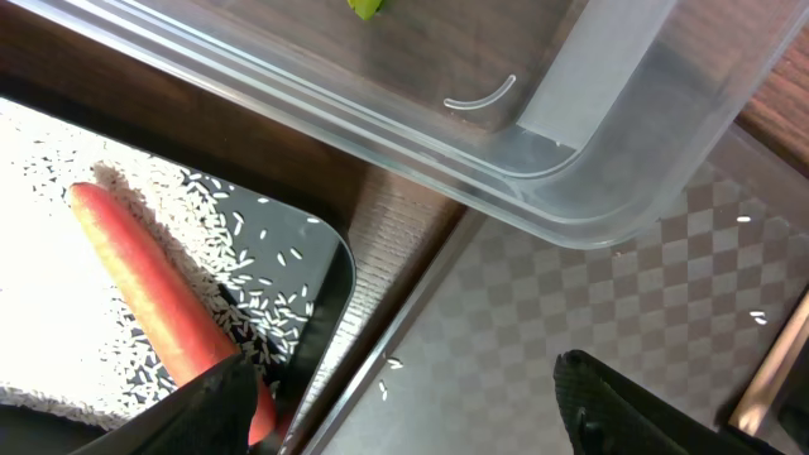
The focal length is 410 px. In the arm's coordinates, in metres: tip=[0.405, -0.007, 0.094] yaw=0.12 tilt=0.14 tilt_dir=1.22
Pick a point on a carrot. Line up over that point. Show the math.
Carrot: at (192, 345)
Going straight down, the gripper lands at: (391, 228)
Error right in the image ≈ -0.089 m
Error up in the image ≈ -0.047 m
Image right, in the arm's axes = (cos(yaw), sin(yaw)) = (cos(0.12), sin(0.12)) = (0.993, 0.120)
Image up, in the arm's axes = (-sin(yaw), cos(yaw)) = (-0.120, 0.993)
Move = error right * image right + error up * image up = -0.089 * (0.993, 0.120) + (-0.047) * (-0.120, 0.993) = (-0.083, -0.057) m
Target = tip + move = (0.405, -0.007) + (-0.083, -0.057) = (0.322, -0.064) m
Distance to move = sqrt((-0.083)^2 + (-0.057)^2) = 0.101 m
Already lined up (within 0.02 m)? 0.101 >= 0.02, so no
